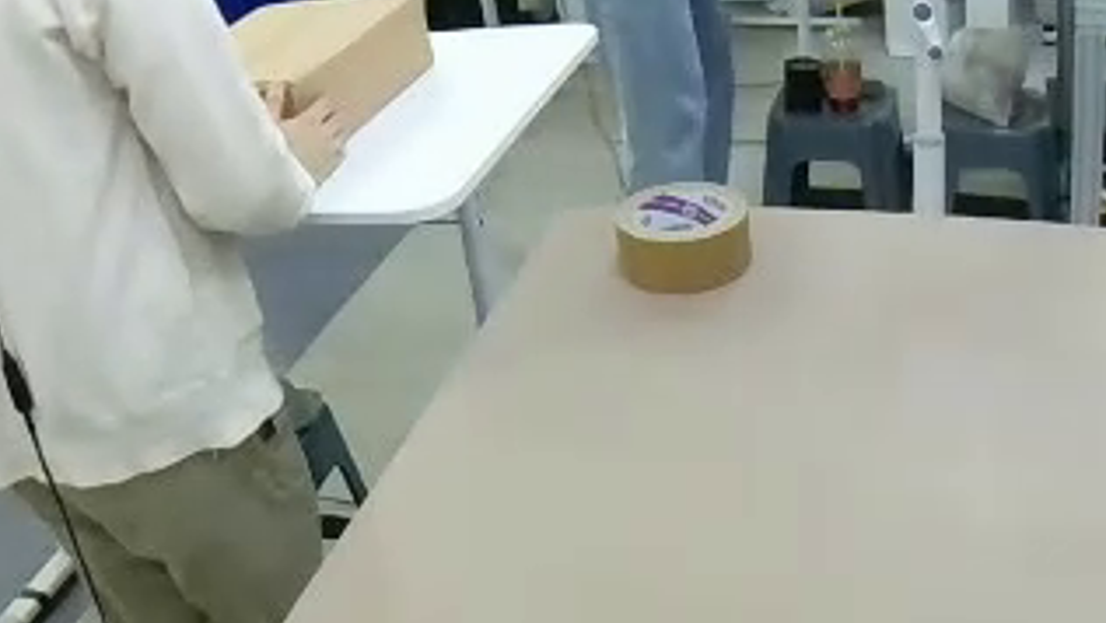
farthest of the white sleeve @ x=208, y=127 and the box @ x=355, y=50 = The box
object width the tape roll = 107 mm
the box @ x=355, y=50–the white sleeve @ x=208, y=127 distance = 528 mm
